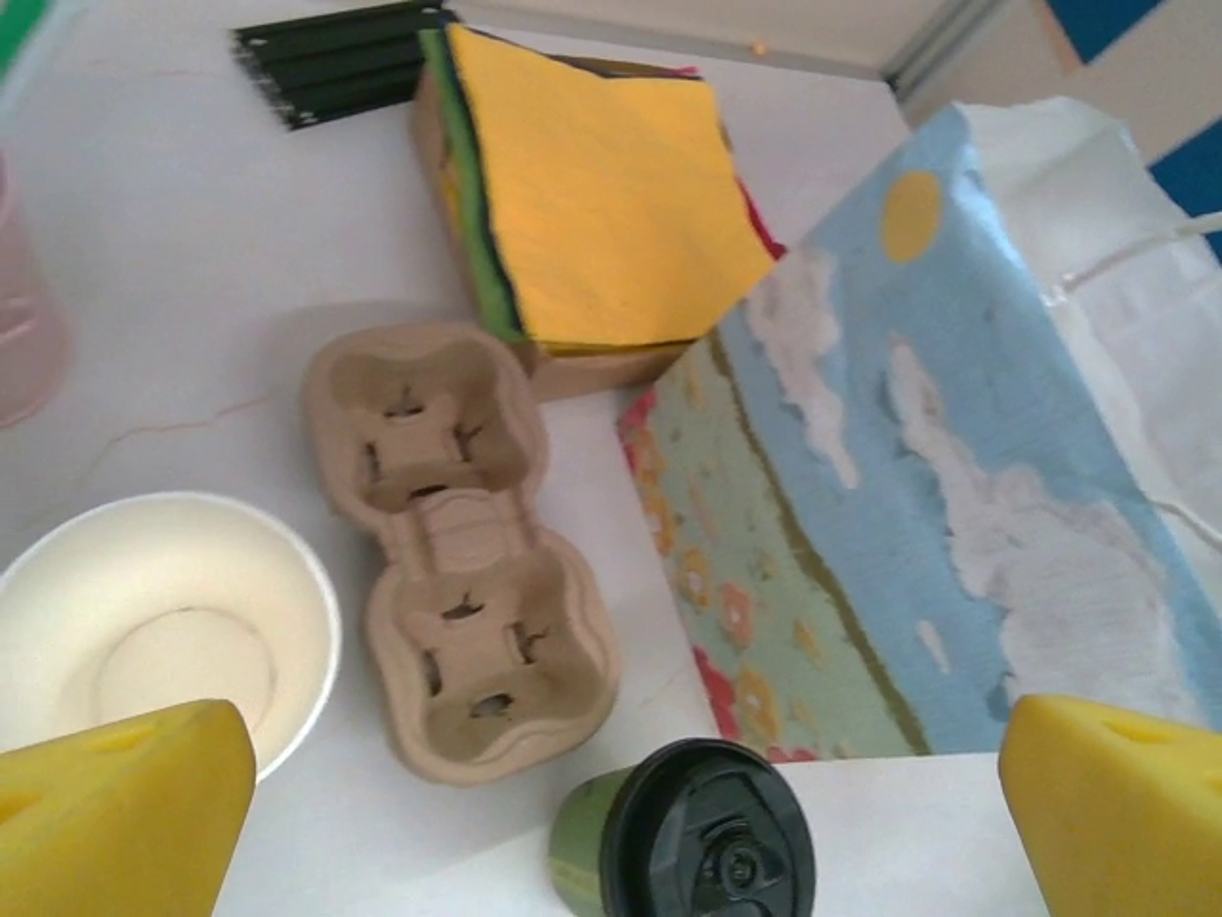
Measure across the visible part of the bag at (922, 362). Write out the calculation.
Real size: about 22.2 cm
Edges: (912, 139), (940, 752)
Apparent size = sqrt((940 - 912)^2 + (752 - 139)^2) = 614 px
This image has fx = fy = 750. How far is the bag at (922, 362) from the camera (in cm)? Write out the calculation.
Distance from the camera = focal length * real size / apparent size = 750 * 22.2 / 614 = 27.1 cm
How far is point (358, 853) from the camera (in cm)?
32.4
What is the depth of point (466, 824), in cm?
34.6
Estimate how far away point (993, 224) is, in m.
0.231
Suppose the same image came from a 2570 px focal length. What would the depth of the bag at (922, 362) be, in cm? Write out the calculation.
Distance from the camera = focal length * real size / apparent size = 2570 * 22.2 / 614 = 92.9 cm
